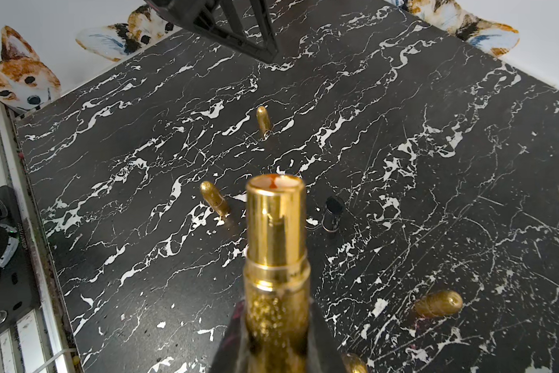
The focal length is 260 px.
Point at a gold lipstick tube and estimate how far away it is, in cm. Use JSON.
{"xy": [278, 269], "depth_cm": 7.0}
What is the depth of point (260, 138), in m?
0.404
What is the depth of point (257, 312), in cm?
7.2
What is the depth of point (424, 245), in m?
0.309
